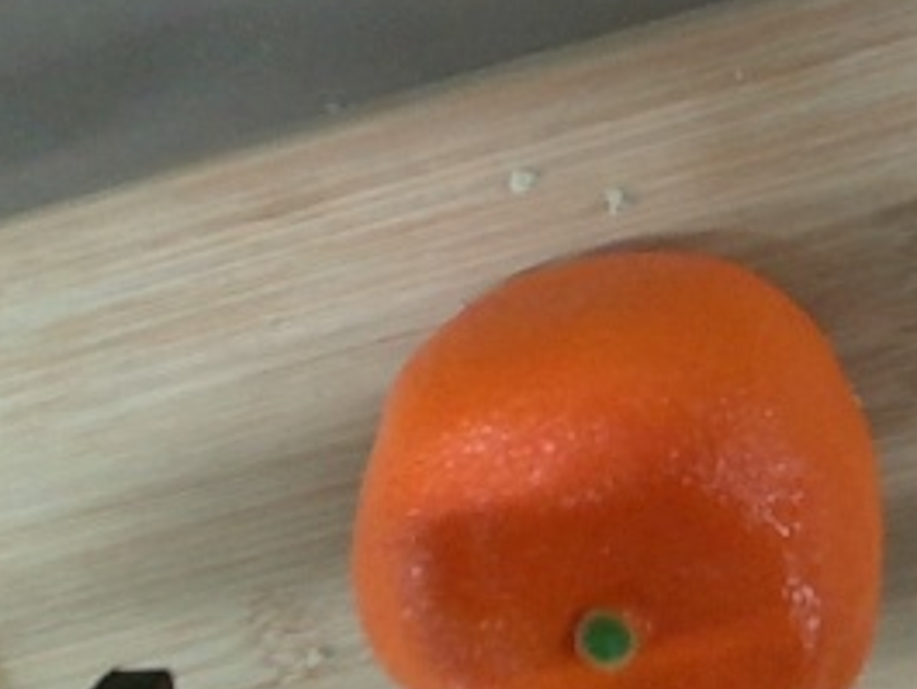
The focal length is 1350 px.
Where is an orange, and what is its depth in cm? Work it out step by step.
Pixel: (617, 555)
Edges: (358, 524), (880, 524)
Apparent span = 880 - 358 = 522 px
Real span ~ 7.0 cm
Depth = focal length * real span / apparent span = 1350 * 7.0 / 522 = 18.1 cm
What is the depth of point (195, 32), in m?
0.213
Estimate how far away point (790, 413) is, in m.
0.175
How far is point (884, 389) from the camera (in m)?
0.217
